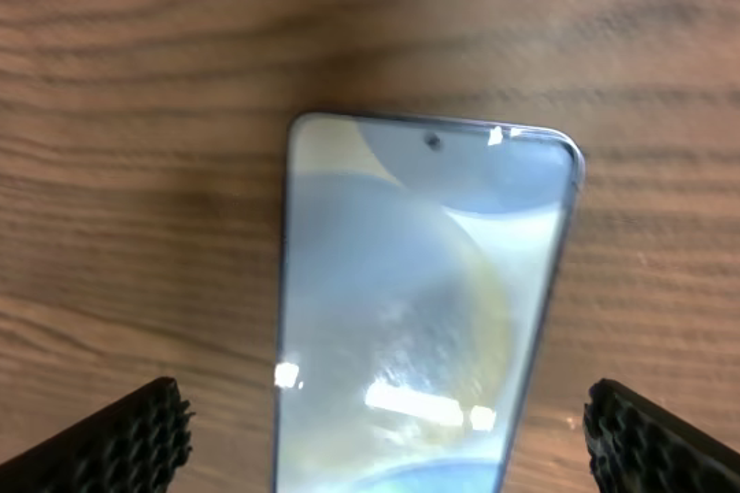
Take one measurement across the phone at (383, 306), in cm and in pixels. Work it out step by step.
Actual span: about 8.2 cm
Endpoints: (281, 300), (542, 316)
Apparent span = sqrt((542 - 281)^2 + (316 - 300)^2) = 261 px
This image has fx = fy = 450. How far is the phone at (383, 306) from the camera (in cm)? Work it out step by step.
Distance from the camera = focal length * actual span / apparent span = 450 * 8.2 / 261 = 14.1 cm
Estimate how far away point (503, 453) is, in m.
0.153
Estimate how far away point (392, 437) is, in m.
0.152
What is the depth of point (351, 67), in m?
0.120
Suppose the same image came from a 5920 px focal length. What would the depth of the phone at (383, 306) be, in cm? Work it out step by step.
Distance from the camera = focal length * actual span / apparent span = 5920 * 8.2 / 261 = 186.0 cm
